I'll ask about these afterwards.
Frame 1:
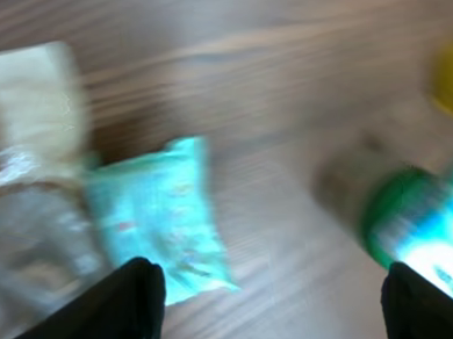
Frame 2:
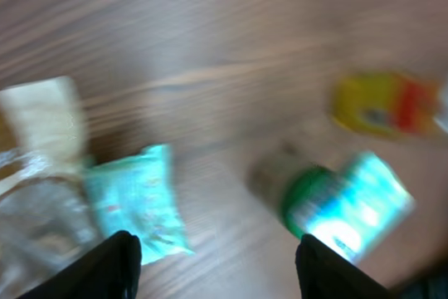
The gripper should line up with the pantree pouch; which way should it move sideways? Left.
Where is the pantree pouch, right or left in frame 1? Left.
